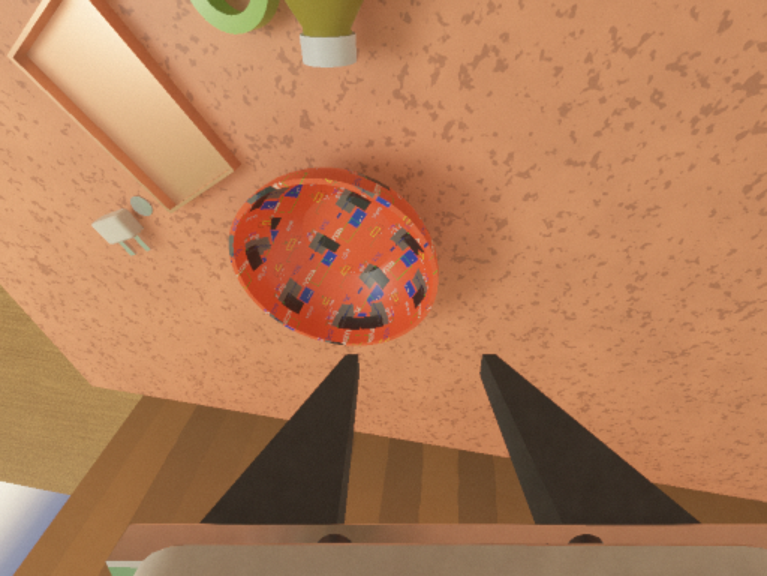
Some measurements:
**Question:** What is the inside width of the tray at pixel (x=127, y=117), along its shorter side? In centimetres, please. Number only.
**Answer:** 8.0

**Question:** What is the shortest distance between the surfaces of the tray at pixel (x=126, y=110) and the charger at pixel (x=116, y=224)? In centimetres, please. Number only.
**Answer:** 4.7

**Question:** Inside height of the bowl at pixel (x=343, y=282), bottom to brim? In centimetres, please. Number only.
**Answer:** 5.5

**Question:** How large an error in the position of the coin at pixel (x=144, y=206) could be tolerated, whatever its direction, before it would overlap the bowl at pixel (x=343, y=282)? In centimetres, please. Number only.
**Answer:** 11.2

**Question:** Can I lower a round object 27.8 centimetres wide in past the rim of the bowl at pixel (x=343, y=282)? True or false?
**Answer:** false

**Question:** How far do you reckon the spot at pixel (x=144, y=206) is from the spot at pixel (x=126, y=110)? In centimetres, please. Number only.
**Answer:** 8.7

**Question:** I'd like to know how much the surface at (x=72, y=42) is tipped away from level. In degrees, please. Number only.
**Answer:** 0

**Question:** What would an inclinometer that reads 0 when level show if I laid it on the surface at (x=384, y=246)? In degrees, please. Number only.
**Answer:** 1

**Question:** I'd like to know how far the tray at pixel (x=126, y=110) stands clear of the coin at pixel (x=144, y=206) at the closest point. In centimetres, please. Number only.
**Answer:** 2.2

